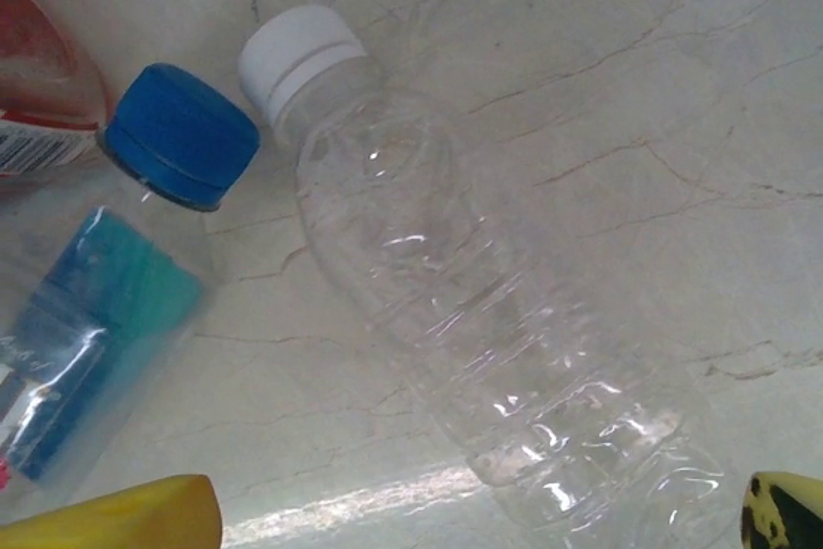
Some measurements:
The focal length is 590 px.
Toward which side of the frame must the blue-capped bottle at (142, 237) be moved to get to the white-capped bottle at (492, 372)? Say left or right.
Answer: Right
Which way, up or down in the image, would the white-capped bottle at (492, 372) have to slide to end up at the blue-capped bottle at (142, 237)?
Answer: Up
